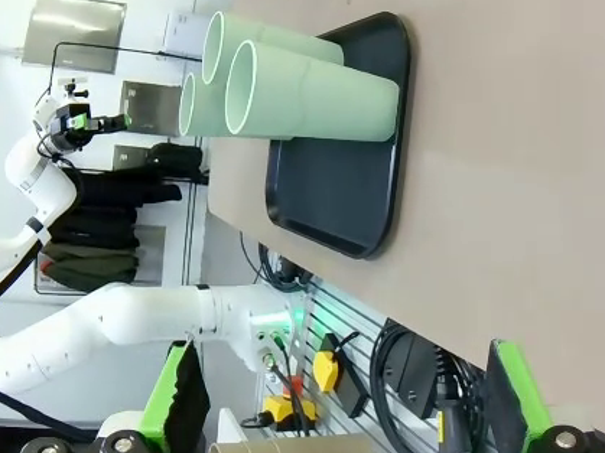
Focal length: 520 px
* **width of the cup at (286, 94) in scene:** 7.2 cm
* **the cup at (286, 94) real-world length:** 16.9 cm
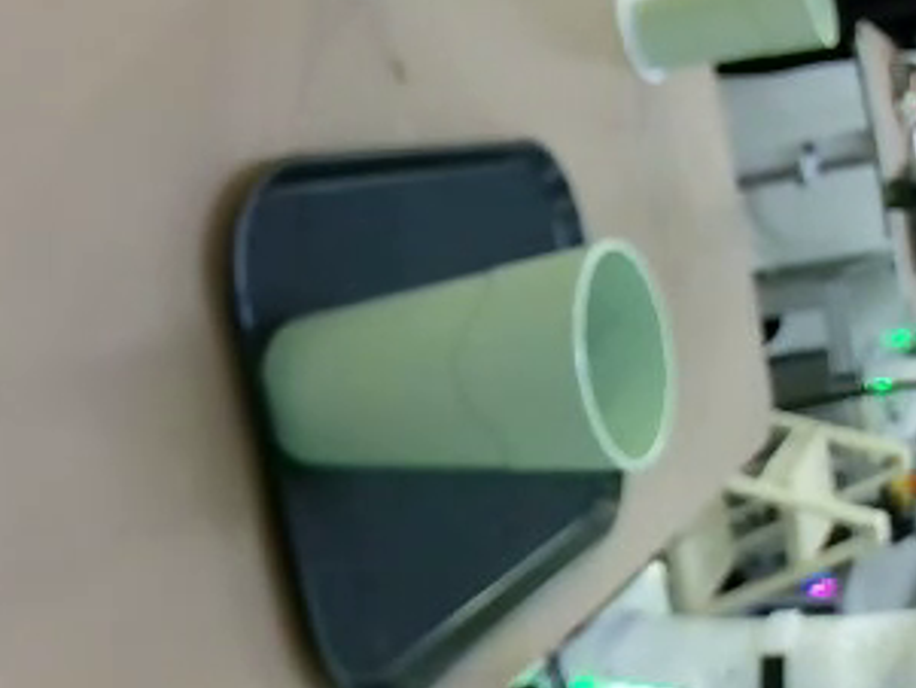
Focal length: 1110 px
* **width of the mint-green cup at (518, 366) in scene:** 7.3 cm
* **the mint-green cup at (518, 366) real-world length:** 17.1 cm
